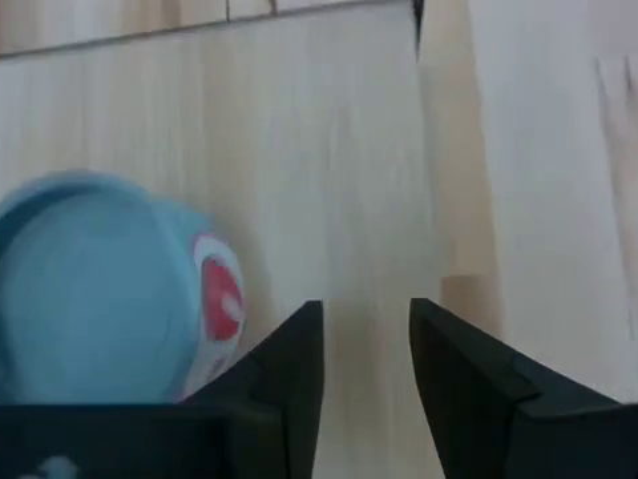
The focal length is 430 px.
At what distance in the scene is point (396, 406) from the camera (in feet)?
0.399

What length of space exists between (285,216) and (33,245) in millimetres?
66

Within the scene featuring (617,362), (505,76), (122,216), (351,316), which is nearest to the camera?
(122,216)

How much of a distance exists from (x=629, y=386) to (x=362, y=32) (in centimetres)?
15.3

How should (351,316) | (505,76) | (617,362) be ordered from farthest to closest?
(505,76)
(617,362)
(351,316)

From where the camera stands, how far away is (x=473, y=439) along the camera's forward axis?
0.069 meters

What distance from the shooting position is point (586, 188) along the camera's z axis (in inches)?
6.35

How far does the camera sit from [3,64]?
15.9 centimetres

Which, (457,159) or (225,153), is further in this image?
(457,159)

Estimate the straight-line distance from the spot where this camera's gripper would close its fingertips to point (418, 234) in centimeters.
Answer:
3.2

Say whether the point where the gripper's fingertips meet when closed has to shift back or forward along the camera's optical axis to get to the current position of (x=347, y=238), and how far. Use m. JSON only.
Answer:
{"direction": "forward", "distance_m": 0.019}

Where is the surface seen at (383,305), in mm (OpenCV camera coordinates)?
(19, 19, 125)

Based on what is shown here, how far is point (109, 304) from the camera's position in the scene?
105 mm

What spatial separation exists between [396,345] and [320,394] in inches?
1.56

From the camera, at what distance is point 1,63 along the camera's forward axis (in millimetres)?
159

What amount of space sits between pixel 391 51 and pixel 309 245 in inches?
2.58

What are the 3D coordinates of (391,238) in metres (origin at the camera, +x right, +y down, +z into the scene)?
(0.021, 0.000, 0.127)

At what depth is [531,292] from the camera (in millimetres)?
160

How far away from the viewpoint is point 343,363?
124mm

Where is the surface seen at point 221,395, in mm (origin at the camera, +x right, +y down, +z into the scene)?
(-14, 22, 60)

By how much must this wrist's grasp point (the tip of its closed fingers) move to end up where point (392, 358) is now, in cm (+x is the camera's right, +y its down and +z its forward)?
(0.9, 1.4, 1.4)

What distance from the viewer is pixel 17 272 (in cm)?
10.8

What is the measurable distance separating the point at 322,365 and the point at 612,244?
5.10 inches

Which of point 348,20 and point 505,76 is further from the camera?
point 505,76

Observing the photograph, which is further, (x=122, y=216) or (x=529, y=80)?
(x=529, y=80)

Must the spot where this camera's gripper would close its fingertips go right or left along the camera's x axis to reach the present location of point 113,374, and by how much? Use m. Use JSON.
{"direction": "left", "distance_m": 0.061}

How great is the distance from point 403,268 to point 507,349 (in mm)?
52
